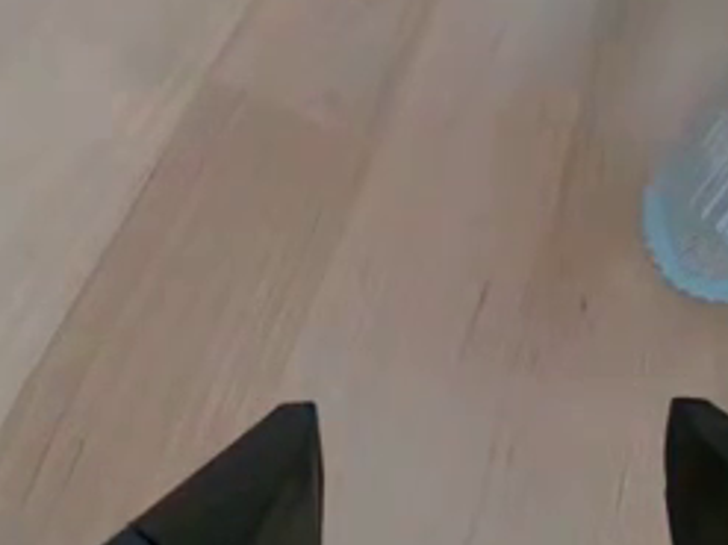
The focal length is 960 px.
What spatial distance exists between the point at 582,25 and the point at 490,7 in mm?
28

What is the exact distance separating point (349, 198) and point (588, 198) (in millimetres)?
64

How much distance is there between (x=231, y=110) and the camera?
242mm

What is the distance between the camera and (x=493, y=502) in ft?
0.645

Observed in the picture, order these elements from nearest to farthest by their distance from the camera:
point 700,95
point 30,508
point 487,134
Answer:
point 30,508
point 487,134
point 700,95

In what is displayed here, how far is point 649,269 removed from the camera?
0.239 metres

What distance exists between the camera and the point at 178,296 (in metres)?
0.210

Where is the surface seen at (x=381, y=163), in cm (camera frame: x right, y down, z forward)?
(0.5, -2.7, 24.2)

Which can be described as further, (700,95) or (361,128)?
(700,95)

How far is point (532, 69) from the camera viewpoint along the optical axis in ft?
0.890

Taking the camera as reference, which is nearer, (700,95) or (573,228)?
(573,228)

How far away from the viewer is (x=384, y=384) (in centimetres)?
20.7

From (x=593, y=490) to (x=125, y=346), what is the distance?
10.4cm

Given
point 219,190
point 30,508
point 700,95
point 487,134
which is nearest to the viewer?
point 30,508

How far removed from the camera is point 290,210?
22.8cm

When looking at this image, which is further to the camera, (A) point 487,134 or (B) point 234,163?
(A) point 487,134

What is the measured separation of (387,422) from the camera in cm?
20.2

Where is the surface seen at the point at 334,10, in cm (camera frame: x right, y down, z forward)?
(-0.8, -7.3, 26.9)

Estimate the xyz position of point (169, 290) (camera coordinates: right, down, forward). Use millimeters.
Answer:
(-42, 4, 211)

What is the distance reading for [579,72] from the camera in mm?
274

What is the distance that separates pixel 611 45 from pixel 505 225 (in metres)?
0.082

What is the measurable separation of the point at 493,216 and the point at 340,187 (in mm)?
39

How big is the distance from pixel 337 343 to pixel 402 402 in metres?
0.019
